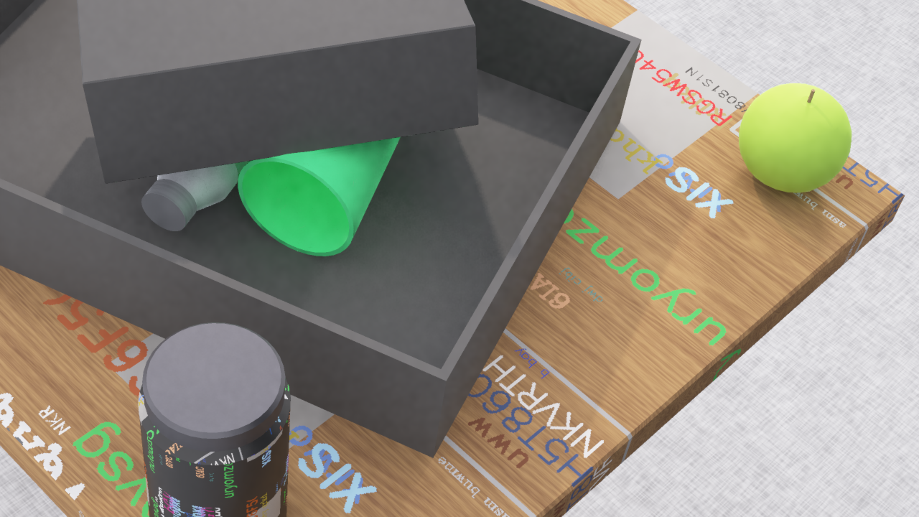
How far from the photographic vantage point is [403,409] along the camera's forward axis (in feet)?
2.751

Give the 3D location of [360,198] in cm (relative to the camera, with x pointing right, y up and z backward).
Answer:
(-5.8, 3.5, -90.5)

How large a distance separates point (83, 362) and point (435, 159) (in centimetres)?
26.3

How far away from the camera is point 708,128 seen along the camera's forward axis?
1.048 m

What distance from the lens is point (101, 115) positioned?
0.844 metres

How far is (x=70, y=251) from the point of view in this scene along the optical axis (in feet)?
2.852

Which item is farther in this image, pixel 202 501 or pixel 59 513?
pixel 59 513

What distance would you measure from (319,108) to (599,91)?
0.757 feet

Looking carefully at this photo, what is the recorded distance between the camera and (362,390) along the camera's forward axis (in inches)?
33.15

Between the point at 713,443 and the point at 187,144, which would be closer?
the point at 187,144

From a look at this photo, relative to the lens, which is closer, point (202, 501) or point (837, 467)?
point (202, 501)

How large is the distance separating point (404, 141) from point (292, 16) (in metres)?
0.157

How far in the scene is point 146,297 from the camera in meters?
0.870

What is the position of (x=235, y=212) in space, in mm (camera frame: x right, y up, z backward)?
(-138, 29, -954)

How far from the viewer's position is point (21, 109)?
38.97 inches

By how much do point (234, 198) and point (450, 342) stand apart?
168 mm

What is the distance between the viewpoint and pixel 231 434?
2.316 ft
